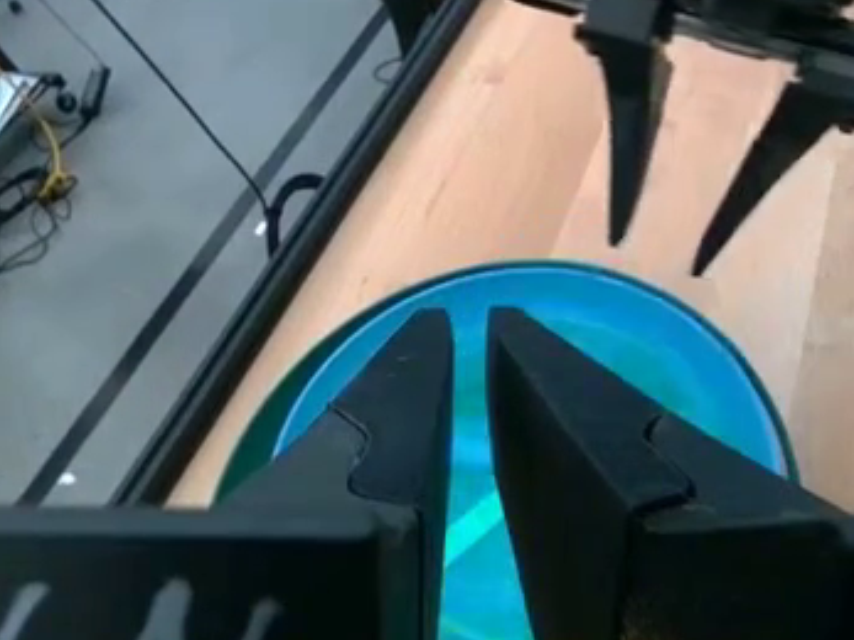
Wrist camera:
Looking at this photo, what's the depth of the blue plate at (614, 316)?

0.350 m.

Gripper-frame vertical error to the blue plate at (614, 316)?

Down by 0.104 m.

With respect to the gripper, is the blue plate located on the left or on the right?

Right.

